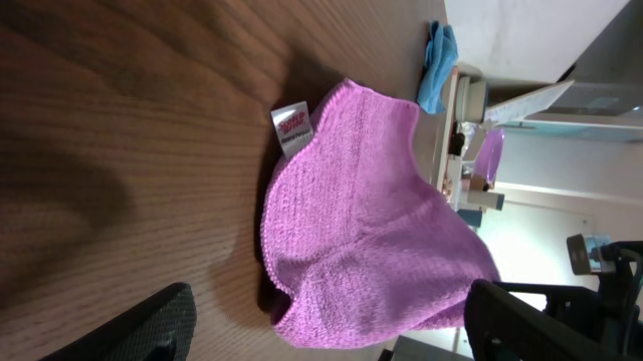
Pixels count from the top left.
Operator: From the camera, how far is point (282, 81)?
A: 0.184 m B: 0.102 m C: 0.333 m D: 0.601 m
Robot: A
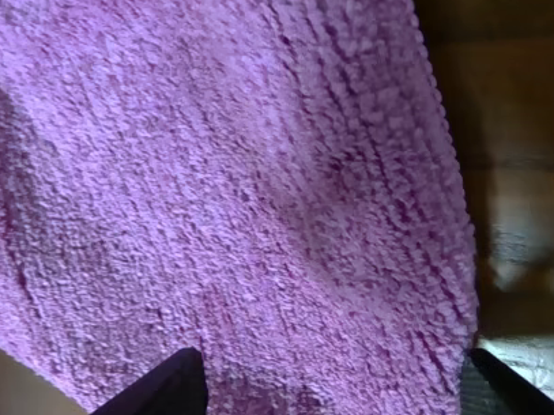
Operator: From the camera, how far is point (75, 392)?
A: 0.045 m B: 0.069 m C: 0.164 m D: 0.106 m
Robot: C
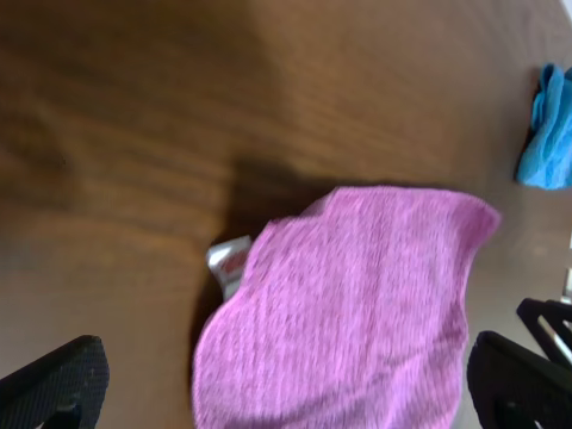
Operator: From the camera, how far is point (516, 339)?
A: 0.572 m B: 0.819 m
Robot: A
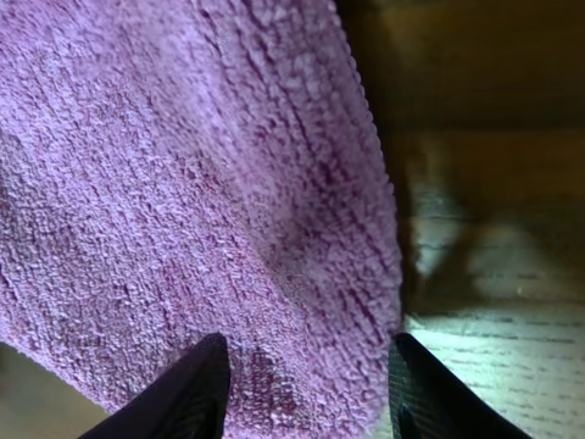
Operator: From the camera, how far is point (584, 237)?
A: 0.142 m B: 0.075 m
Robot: B
